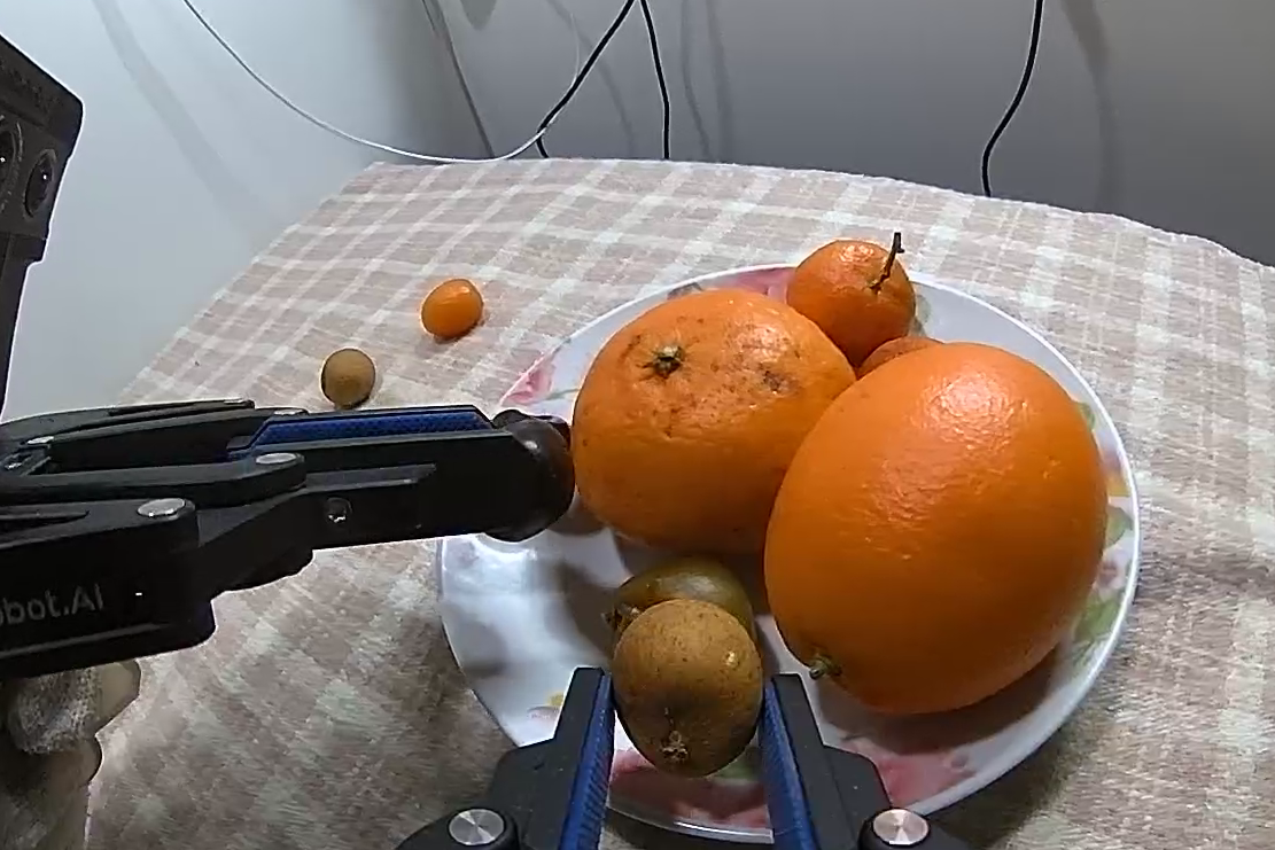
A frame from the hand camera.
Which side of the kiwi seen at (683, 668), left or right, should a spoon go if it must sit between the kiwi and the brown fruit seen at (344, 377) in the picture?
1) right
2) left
2
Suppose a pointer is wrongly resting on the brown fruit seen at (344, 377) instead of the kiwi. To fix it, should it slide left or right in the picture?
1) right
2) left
1
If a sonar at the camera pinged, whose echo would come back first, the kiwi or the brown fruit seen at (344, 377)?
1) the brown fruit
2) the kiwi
2
